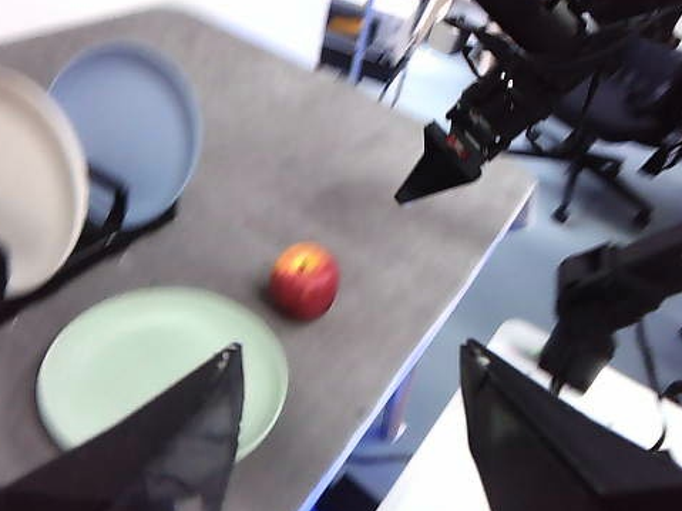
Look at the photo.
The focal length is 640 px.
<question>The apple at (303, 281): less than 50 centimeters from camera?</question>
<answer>No</answer>
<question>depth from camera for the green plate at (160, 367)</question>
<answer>58.8 centimeters</answer>
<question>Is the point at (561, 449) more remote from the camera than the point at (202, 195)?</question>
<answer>No</answer>
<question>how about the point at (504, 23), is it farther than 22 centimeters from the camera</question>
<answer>Yes</answer>
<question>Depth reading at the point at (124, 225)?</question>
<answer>69.0 centimeters</answer>
